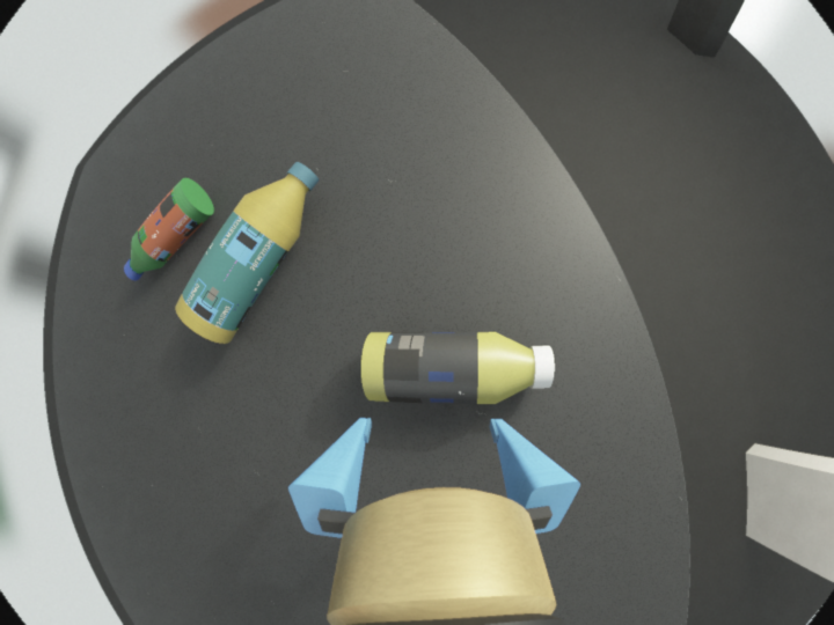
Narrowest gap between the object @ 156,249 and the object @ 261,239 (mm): 78
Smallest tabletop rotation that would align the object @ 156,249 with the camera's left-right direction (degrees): 33
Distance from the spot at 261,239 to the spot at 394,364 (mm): 153
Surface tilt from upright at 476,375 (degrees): 79
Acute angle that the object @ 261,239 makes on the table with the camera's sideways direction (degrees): 54
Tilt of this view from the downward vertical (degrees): 14
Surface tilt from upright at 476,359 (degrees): 77
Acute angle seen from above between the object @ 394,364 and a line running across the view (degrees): 1
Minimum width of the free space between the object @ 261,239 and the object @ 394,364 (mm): 114
